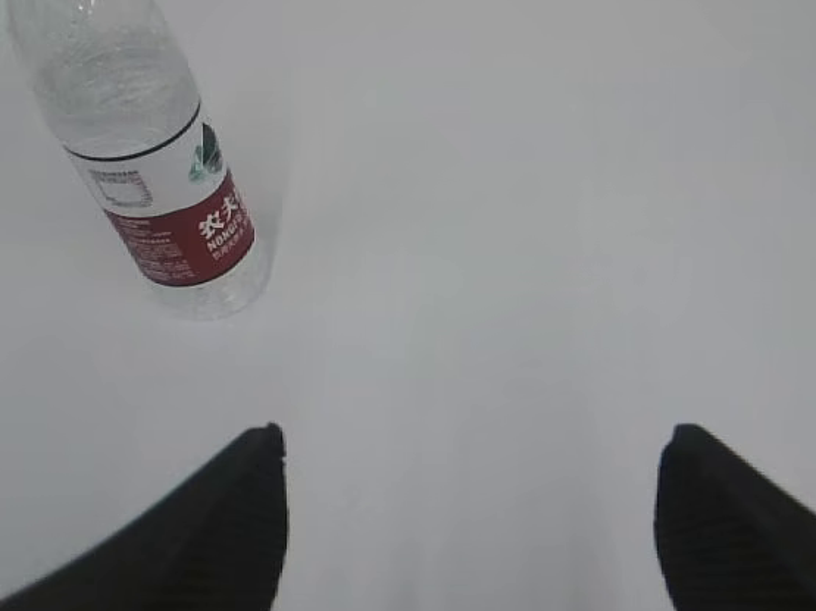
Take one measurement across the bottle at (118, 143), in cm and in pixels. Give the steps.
Real size ≈ 5.8 cm
Opposite edges: (74, 163), (202, 107)
Apparent size = √((202 - 74)² + (163 - 107)²) = 140 px
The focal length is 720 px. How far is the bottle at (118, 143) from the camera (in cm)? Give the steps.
Depth = focal length × real size / apparent size = 720 × 5.8 / 140 = 29.8 cm
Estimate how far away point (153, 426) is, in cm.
36.4
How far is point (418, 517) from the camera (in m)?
0.336
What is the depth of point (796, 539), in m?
0.082
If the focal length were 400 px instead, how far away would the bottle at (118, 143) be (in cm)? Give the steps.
Depth = focal length × real size / apparent size = 400 × 5.8 / 140 = 16.6 cm
